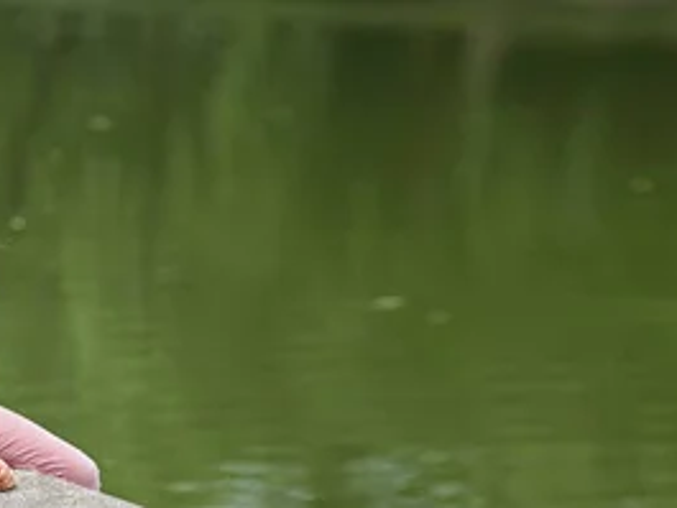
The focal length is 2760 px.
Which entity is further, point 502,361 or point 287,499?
point 502,361

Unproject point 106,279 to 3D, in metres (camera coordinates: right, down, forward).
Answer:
(-1.23, 0.14, 14.64)

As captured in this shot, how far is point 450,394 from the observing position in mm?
12254

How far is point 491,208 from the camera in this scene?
18.3m

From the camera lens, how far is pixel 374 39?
30.9 metres

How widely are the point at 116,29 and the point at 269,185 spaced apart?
13845 mm

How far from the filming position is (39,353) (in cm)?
1254

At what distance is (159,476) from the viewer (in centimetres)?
1040

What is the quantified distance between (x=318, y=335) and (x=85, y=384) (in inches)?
74.1

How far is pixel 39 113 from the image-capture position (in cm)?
2313

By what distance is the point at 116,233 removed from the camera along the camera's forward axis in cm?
1639

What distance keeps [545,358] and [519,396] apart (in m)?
0.83

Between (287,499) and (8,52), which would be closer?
(287,499)

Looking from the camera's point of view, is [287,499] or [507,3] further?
[507,3]

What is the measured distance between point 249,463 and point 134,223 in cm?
619

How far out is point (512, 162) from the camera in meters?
20.8

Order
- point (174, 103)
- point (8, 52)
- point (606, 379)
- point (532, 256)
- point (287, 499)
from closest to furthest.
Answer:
point (287, 499) → point (606, 379) → point (532, 256) → point (174, 103) → point (8, 52)

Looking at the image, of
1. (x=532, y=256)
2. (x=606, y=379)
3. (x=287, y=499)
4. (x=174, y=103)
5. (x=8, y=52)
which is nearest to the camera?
(x=287, y=499)

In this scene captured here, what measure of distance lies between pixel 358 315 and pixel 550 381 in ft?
5.37

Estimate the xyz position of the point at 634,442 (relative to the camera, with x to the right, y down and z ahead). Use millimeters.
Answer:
(1239, 791, 11536)

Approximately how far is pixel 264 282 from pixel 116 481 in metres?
4.70

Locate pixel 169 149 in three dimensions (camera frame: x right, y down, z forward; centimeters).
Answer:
(-128, -79, 2097)

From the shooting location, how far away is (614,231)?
1720cm
